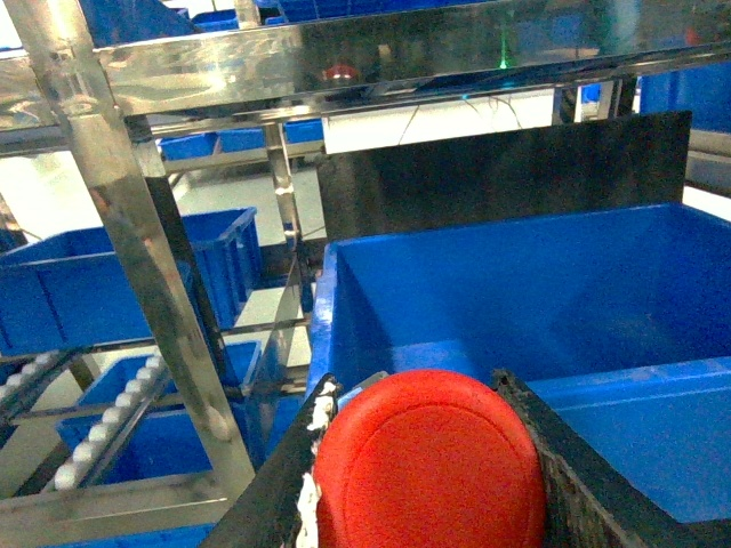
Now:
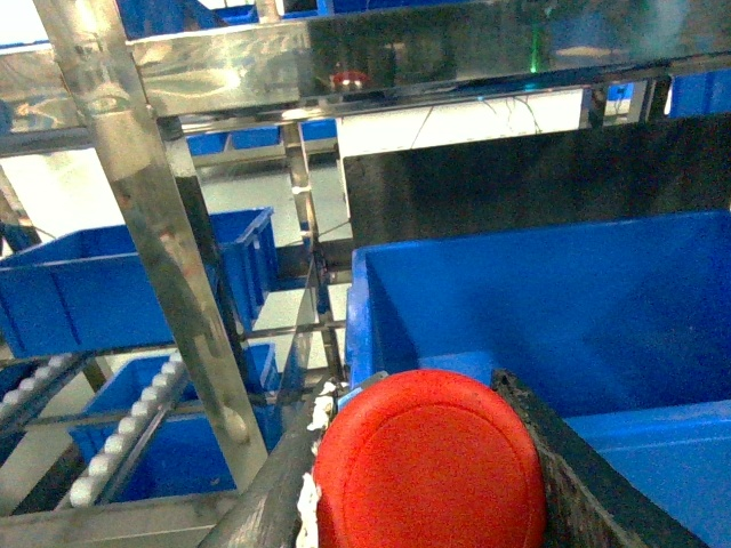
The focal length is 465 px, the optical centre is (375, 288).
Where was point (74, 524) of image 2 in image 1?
[59, 505]
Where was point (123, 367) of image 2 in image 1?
[111, 366]
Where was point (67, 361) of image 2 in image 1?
[54, 358]
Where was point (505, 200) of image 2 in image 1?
[471, 194]
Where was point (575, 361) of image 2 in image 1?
[541, 347]
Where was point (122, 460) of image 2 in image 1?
[106, 447]
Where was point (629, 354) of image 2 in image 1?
[593, 340]
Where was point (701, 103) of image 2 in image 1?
[667, 102]
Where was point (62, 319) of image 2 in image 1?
[48, 316]
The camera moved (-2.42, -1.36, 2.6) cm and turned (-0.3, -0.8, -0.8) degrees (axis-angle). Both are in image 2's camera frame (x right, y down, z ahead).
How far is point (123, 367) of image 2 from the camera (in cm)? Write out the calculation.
Match in image 1: (111, 366)
Lens distortion: small
With the camera's turn undone = (111, 366) rotated by (0.3, 0.8, 0.8) degrees = (119, 359)
Disparity in y = 359 - 367 = -8 px, too small to triangulate
Depth ~ 106.9 cm
